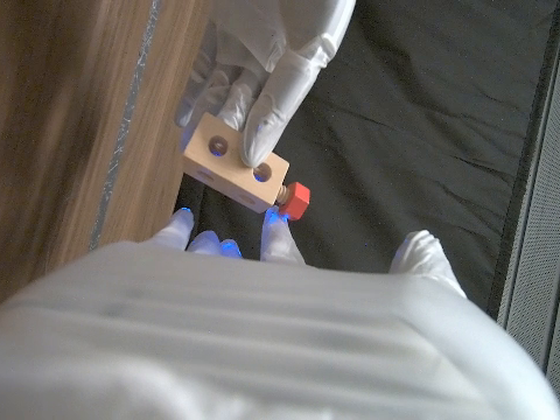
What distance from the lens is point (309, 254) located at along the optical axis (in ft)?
1.982

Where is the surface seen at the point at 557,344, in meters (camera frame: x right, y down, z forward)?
(1.136, 0.514, 1.094)

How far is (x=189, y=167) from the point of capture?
162 millimetres

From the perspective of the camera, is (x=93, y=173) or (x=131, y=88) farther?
(x=131, y=88)

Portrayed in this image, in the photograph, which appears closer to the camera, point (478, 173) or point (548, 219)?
point (478, 173)

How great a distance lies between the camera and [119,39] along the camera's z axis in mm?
271

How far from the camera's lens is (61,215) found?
0.245 m

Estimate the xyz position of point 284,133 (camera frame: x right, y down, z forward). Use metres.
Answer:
(0.008, -0.167, 0.620)

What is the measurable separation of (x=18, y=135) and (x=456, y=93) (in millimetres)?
826

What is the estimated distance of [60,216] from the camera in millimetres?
244

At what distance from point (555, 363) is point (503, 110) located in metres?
1.070

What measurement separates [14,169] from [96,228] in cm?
12.5

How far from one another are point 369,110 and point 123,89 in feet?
1.762

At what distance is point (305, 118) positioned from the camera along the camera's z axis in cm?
62.7

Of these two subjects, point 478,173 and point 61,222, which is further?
point 478,173

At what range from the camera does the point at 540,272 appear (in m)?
1.166

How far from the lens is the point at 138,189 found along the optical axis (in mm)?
382

